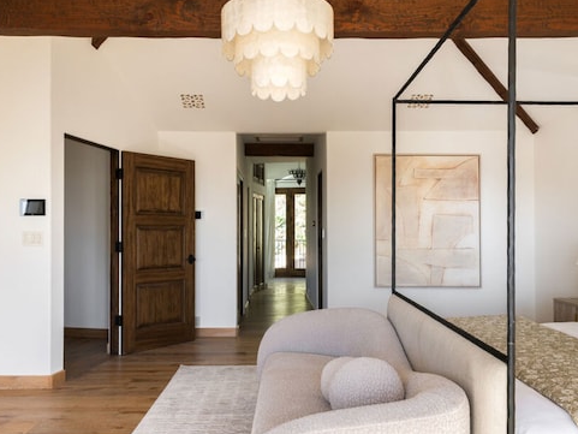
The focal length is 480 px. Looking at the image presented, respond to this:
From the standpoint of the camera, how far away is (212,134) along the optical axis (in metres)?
5.70

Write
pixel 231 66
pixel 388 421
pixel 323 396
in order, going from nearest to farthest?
pixel 388 421, pixel 323 396, pixel 231 66

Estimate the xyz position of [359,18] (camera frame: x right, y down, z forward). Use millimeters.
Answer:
(473, -1320, 3261)

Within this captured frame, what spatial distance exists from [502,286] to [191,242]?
359 centimetres

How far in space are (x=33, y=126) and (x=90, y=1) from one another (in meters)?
1.12

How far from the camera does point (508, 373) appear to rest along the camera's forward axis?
140cm

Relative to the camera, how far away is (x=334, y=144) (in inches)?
222

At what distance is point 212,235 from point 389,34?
10.5ft

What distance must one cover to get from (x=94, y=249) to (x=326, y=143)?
9.71ft

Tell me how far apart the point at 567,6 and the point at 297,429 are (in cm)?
335

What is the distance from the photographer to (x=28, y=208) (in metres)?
3.74

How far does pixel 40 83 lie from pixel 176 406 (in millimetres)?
2653

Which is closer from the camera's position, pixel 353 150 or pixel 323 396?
pixel 323 396

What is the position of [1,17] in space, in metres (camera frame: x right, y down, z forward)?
(-1.88, -1.31, 3.22)

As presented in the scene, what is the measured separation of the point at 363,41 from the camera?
4.37m

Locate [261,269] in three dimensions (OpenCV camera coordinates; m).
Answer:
(-0.61, 1.18, 10.69)

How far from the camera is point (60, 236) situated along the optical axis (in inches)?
154

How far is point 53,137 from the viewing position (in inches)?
151

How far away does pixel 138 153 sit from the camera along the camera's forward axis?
4963 millimetres

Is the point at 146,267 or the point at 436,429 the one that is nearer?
the point at 436,429

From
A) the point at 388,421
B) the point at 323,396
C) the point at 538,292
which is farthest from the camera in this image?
the point at 538,292

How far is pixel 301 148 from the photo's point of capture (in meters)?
7.86

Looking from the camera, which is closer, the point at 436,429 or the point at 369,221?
the point at 436,429
